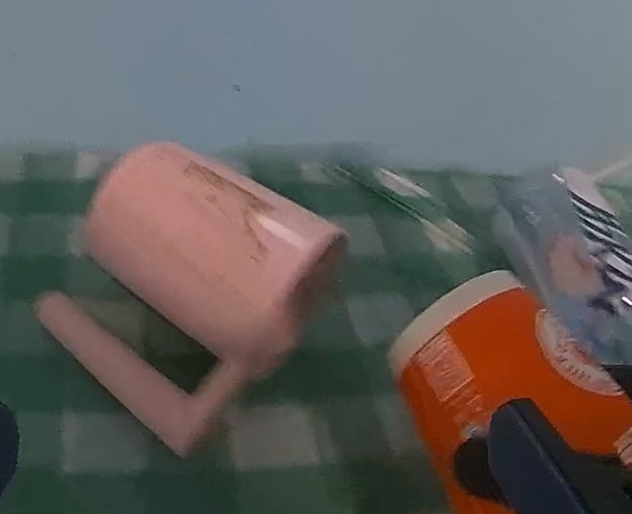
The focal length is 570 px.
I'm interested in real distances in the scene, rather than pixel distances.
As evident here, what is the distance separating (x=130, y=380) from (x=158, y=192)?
77 mm

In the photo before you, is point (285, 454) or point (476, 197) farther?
point (476, 197)

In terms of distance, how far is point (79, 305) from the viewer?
0.251 metres

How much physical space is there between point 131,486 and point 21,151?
0.722 ft

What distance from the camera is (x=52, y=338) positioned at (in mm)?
235

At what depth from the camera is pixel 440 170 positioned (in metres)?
0.397

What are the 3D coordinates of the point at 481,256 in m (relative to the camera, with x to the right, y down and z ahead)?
(0.103, 0.000, 0.344)

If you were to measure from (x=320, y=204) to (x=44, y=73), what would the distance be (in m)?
0.181

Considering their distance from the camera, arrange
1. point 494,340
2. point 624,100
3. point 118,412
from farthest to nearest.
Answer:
point 624,100 > point 118,412 > point 494,340

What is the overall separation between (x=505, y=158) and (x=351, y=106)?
5.34 inches

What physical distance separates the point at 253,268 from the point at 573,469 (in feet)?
0.462

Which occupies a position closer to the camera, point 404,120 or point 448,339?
point 448,339

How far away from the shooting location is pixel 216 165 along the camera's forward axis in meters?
0.237

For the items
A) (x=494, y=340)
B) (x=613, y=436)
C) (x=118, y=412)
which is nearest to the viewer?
(x=613, y=436)

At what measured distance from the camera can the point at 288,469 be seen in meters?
0.224

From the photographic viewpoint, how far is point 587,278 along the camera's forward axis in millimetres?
265

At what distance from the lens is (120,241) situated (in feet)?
0.732

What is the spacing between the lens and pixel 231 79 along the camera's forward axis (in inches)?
12.39

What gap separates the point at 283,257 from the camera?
0.676 ft

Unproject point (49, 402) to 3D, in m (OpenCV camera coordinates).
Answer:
(-0.110, 0.063, 0.214)

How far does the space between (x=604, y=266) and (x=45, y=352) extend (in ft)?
0.893

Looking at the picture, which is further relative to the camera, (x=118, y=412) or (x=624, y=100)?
(x=624, y=100)

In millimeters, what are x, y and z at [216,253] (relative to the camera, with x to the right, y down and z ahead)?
(-37, -1, 209)
